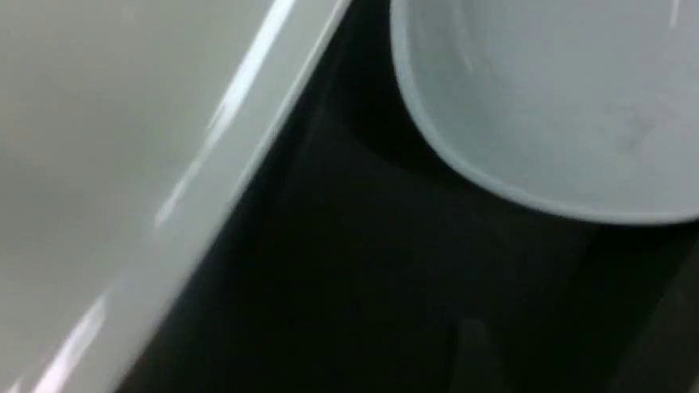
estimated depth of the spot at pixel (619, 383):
216 mm
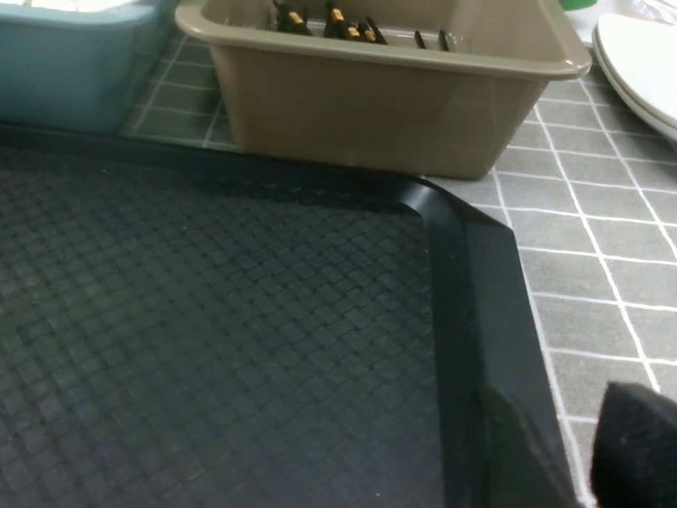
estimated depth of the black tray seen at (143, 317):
291 mm
